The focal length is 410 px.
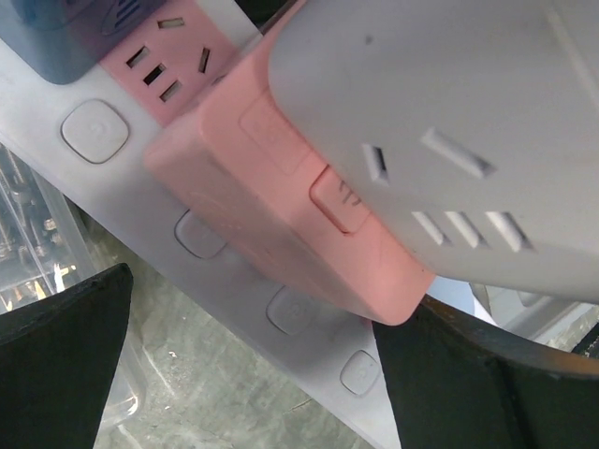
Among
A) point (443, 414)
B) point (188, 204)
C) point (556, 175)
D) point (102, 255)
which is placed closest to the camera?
point (556, 175)

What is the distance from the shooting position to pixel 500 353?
7.7cm

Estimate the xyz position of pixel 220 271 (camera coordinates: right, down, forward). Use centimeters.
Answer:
(-2.6, 1.5, 13.0)

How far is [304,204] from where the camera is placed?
0.239 feet

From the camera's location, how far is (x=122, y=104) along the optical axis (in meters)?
0.111

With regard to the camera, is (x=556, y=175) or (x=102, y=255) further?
(x=102, y=255)

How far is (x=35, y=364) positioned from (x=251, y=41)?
4.22 inches

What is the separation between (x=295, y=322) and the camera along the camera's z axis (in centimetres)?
14.3

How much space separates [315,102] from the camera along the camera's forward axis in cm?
6.1

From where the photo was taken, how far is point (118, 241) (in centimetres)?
18.2

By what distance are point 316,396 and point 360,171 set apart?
11.1 cm

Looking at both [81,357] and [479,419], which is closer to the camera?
[479,419]

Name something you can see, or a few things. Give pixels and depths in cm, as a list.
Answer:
- white multi-outlet adapter [480, 122]: 4.6 cm
- pink block plug [284, 215]: 7.2 cm
- socket [31, 104]: 10.2 cm
- dark blue plug [69, 38]: 8.3 cm

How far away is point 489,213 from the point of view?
57mm

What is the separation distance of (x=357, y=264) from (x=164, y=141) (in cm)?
4.9

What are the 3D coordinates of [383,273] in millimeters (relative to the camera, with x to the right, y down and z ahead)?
(16, 10, 81)

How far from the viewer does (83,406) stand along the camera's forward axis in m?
0.105

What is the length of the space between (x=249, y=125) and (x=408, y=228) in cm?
3.3
